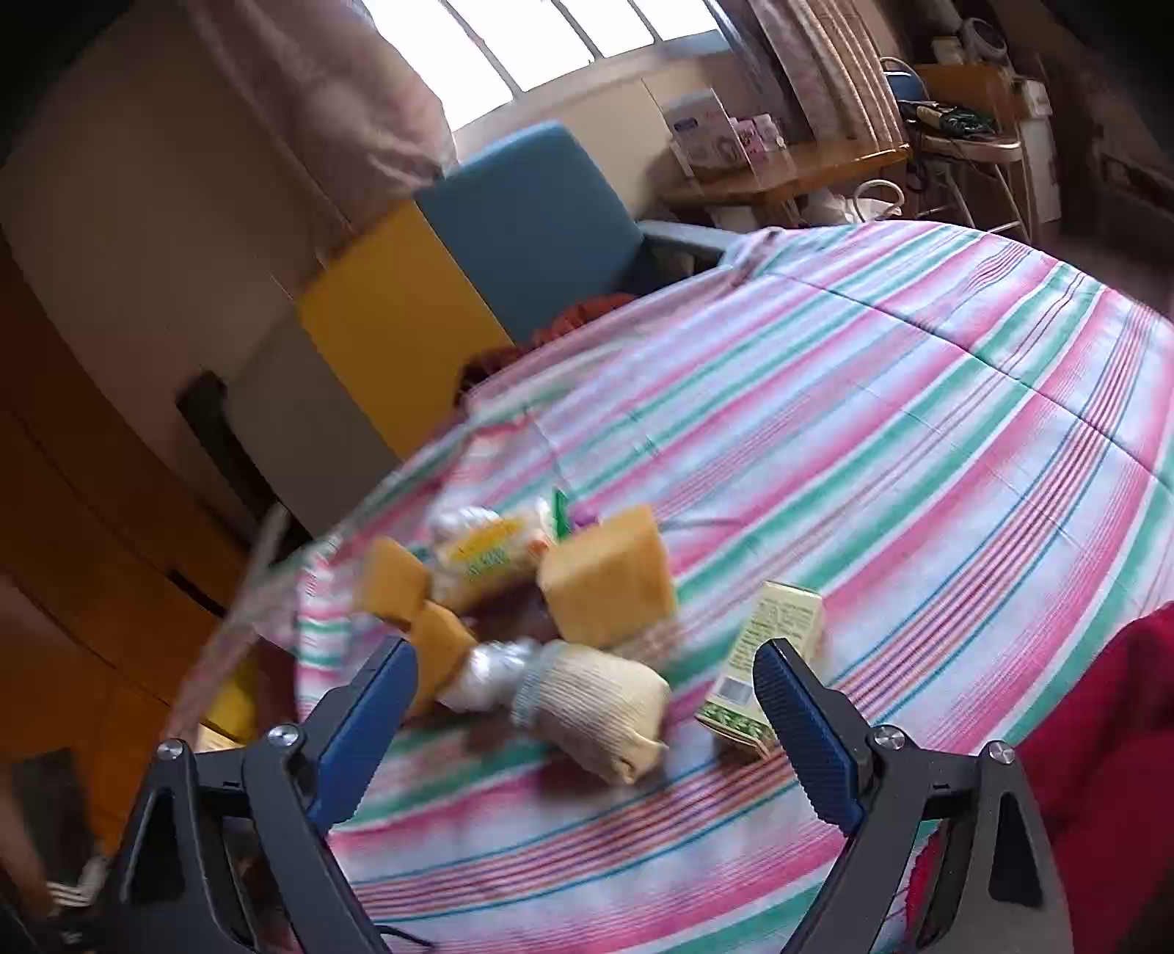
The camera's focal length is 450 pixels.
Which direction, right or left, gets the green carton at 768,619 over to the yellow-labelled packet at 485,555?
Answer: left
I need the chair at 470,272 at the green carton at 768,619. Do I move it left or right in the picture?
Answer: right
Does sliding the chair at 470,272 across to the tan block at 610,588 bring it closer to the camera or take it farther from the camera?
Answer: closer
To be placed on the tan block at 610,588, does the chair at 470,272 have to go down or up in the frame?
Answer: down
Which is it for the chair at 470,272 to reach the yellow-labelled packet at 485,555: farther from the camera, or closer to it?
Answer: closer
